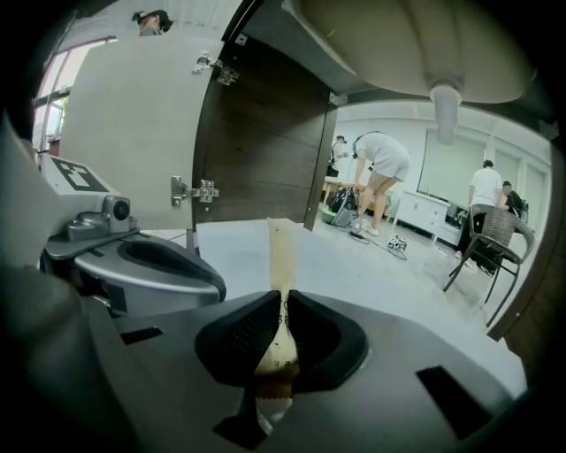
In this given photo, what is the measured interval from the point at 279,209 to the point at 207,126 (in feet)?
0.98

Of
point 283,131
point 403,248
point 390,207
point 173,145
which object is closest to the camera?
point 173,145

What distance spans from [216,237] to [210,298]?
0.687 feet

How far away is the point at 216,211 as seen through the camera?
0.31m

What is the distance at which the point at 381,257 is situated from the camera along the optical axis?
2.690 feet

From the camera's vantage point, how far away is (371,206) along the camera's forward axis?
2644 mm

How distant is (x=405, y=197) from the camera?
2.18 metres

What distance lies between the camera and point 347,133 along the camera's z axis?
3.40 m

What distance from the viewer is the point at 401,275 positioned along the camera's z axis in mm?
633

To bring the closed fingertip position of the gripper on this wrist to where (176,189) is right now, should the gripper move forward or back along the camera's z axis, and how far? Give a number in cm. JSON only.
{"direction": "forward", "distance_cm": 11.9}

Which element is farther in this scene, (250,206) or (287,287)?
(250,206)

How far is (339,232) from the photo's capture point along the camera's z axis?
1.19m

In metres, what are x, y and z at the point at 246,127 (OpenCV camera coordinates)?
(-0.092, -0.241, 0.277)

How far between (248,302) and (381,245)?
132.9cm

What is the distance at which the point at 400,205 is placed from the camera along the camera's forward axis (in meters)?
2.30

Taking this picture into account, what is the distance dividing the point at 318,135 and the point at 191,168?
41.2cm

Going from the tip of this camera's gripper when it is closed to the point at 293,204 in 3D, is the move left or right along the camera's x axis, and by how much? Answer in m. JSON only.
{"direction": "right", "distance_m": 0.039}

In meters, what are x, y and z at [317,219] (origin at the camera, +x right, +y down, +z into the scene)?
(0.367, -0.072, 1.458)

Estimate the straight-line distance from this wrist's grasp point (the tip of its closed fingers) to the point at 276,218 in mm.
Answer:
341

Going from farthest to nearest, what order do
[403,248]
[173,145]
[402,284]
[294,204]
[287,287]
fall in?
[403,248] > [402,284] > [294,204] > [173,145] > [287,287]

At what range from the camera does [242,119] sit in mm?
263

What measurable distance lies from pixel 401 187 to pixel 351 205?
256.2 centimetres

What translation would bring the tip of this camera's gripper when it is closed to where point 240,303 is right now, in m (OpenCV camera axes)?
(-0.022, -0.002, -0.027)

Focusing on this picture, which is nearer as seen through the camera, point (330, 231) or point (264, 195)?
point (264, 195)

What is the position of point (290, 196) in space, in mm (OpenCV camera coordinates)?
(21, -99, 439)

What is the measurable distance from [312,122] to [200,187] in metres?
0.40

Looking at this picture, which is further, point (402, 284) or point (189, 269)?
point (402, 284)
